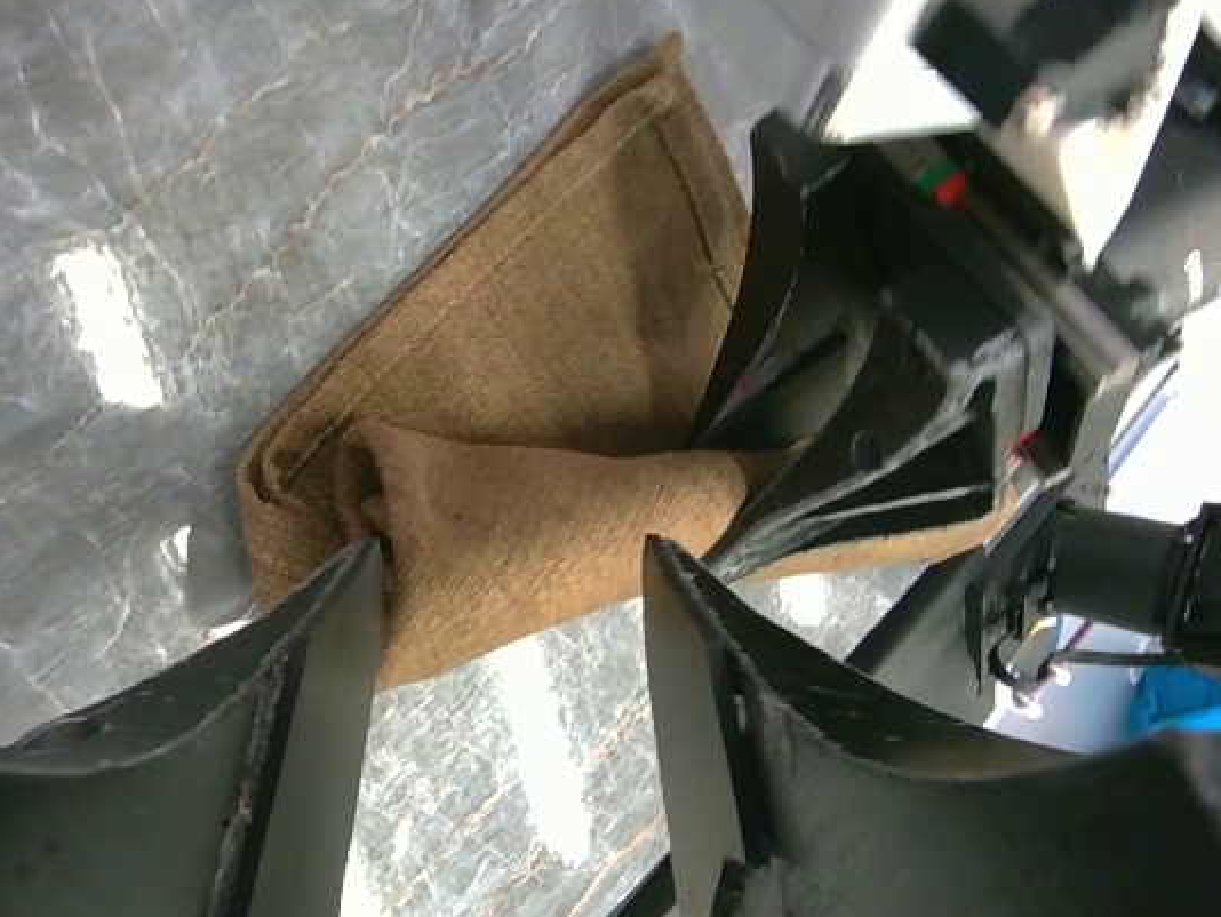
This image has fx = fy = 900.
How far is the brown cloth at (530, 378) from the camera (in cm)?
21.0
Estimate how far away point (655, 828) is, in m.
0.291
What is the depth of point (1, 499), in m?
0.143
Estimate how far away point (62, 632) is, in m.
0.153
